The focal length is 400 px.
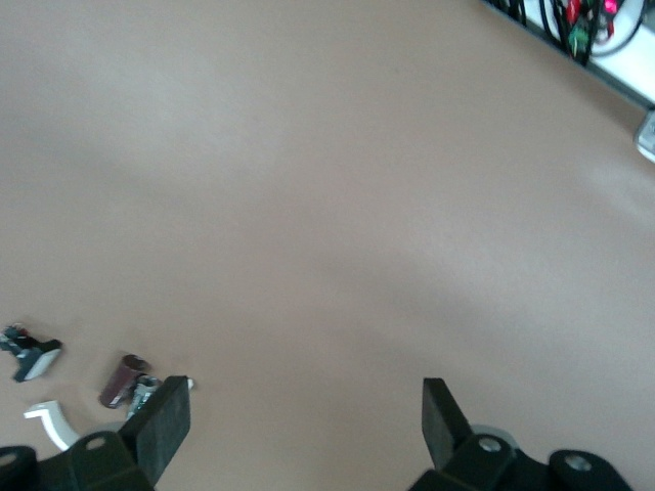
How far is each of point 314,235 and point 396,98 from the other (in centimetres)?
19.0

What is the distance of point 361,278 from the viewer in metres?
0.499

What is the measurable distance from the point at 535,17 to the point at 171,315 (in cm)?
56.8

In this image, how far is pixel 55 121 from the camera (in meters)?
0.451

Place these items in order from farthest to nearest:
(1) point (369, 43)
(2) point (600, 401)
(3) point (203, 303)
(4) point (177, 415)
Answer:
(2) point (600, 401) > (3) point (203, 303) > (1) point (369, 43) > (4) point (177, 415)

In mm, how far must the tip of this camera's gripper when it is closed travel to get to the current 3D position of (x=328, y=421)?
397

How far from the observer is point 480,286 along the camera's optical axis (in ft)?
1.672

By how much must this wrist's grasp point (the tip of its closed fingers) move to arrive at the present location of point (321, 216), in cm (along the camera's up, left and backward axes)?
(10.3, 0.0, -32.0)

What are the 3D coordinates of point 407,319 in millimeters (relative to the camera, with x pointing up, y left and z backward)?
(-90, -99, -510)

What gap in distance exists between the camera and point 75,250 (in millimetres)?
473

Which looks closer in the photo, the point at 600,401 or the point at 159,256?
the point at 159,256

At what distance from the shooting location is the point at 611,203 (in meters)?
0.504

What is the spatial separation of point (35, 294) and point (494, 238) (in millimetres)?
572

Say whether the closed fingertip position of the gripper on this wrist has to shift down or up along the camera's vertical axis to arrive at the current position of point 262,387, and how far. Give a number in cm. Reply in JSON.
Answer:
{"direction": "down", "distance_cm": 11.6}

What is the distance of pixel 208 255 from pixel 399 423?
336 mm

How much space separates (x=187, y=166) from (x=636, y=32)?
0.557 meters

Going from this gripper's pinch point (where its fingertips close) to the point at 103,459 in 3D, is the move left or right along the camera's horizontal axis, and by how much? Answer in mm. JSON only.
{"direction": "left", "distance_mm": 46}

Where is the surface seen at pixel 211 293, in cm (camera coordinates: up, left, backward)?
(-5.4, 14.8, -49.0)

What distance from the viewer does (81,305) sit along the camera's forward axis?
483 mm

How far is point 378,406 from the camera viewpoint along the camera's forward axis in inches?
20.70

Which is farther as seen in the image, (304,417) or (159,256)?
(304,417)

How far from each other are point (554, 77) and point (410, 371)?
1.337ft

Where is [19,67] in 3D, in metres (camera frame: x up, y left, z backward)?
(0.205, 0.347, -0.441)

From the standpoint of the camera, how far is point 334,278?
1.630ft

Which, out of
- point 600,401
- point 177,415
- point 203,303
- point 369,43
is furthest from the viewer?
point 600,401

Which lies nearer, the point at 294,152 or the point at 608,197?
the point at 294,152

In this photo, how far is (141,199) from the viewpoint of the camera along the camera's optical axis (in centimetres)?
46.9
